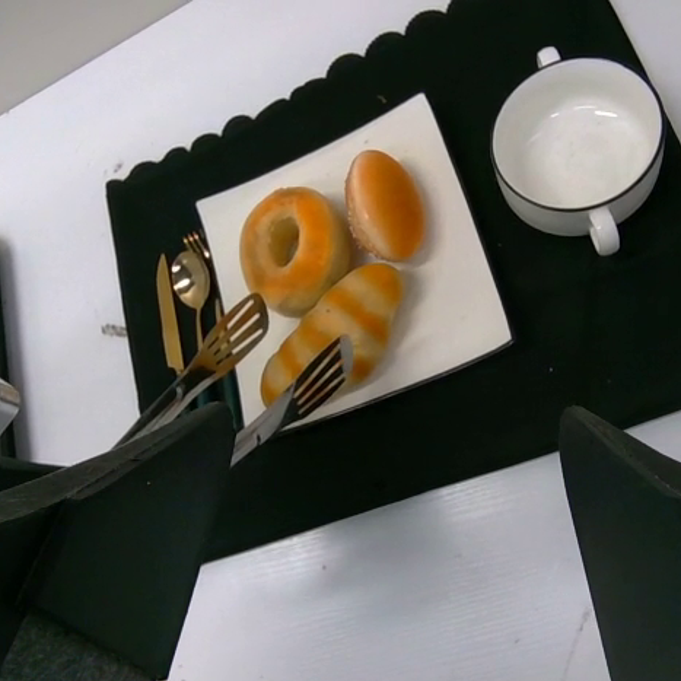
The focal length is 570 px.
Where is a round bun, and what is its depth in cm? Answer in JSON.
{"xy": [384, 203], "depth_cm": 39.4}
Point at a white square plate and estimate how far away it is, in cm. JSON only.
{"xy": [449, 324], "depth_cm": 39.6}
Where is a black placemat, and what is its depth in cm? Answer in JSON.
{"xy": [640, 334], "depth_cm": 36.2}
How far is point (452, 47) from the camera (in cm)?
45.6
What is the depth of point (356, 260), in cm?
42.8
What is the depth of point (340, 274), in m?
0.412
